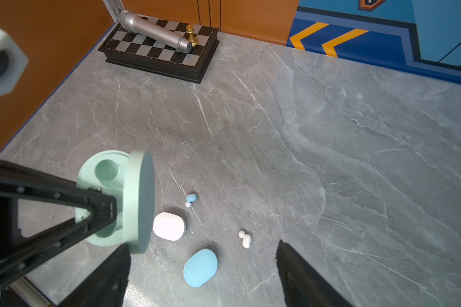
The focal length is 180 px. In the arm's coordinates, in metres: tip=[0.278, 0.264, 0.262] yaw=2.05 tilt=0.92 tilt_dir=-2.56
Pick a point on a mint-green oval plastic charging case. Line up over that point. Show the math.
Mint-green oval plastic charging case: pixel (113, 170)
Going straight down, the gripper lands at: (223, 246)
Gap right in the image ≈ -0.065 m
Gap up in the image ≈ 0.046 m
Image right, in the arm's axes = (cos(yaw), sin(yaw)) = (cos(2.05), sin(2.05)) = (-0.461, 0.887)
Image up, in the arm's axes = (-sin(yaw), cos(yaw)) = (-0.887, -0.461)
Move = gap right × image right + gap up × image up = -0.065 × (-0.461, 0.887) + 0.046 × (-0.887, -0.461) = (-0.011, -0.079) m
Goal = tip + move = (0.278, 0.264) + (-0.011, -0.079) = (0.267, 0.185) m
Distance to move = √((-0.011)² + (-0.079)²) = 0.080 m
Lined up to begin with (within 0.02 m)? 0.080 ≥ 0.02, so no
